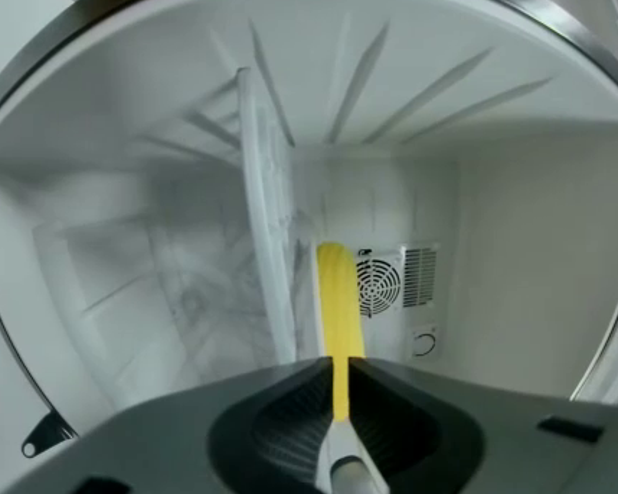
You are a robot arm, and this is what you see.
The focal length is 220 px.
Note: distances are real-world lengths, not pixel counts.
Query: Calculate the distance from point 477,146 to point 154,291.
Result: 384 millimeters
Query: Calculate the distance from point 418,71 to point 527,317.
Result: 238 millimeters
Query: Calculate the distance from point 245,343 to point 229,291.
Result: 84 millimeters
